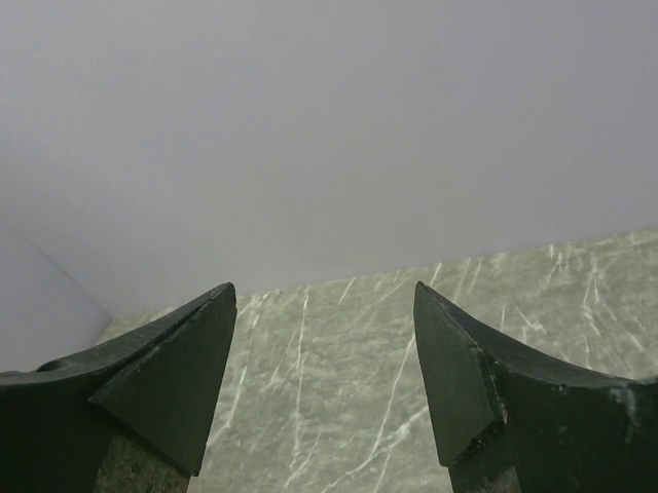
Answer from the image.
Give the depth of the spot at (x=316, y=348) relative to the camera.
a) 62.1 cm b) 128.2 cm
a)
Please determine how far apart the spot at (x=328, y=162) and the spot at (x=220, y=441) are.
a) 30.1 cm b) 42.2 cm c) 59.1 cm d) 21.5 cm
b)
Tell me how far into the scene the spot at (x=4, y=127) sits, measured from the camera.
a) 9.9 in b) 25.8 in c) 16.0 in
b)
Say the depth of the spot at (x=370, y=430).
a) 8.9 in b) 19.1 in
b)
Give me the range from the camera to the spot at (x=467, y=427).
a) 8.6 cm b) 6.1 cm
a)
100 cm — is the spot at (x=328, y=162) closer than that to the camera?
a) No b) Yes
b)
